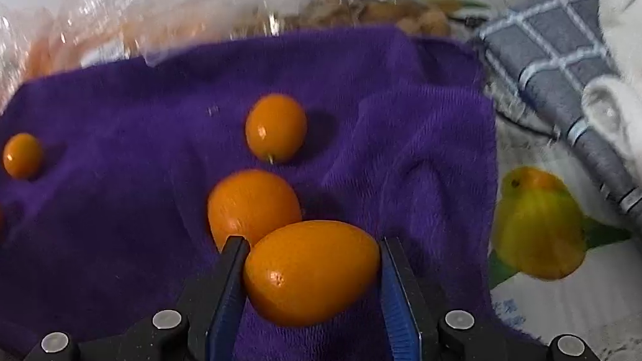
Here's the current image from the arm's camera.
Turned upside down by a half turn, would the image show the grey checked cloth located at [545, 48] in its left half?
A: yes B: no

A

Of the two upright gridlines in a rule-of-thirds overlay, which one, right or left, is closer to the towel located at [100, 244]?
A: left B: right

A

